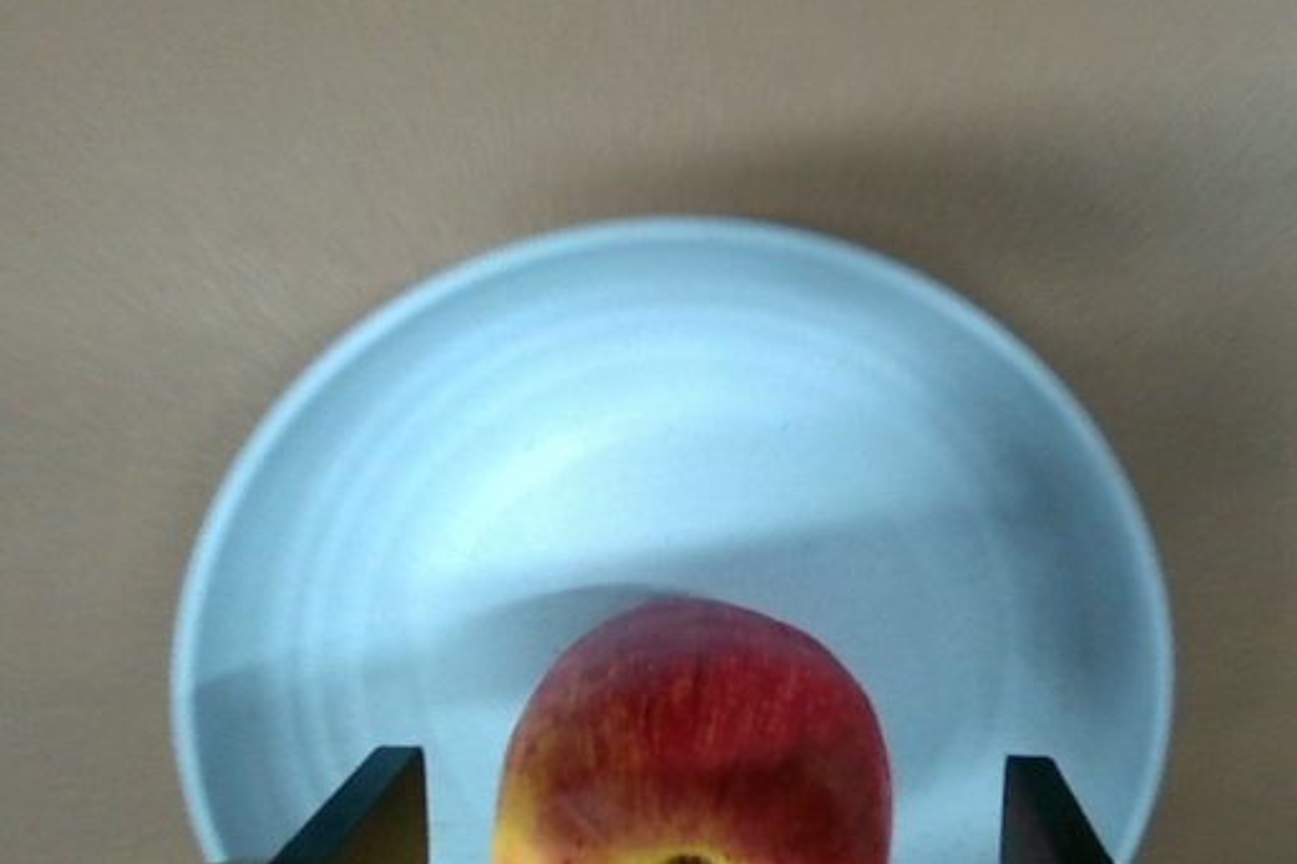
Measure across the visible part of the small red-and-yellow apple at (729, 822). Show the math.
True span ≈ 6.8 cm
Edge pixels: (499, 791), (888, 844)
Apparent span = √((888 − 499)² + (844 − 791)²) = 393 px
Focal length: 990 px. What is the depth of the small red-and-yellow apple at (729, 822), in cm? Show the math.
Depth = focal length × true span ÷ apparent span = 990 × 6.8 ÷ 393 = 17.1 cm
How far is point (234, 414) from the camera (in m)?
0.206
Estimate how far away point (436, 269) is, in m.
0.203
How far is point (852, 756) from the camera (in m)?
0.170
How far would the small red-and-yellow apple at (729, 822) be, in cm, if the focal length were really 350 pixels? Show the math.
Depth = focal length × true span ÷ apparent span = 350 × 6.8 ÷ 393 = 6.1 cm
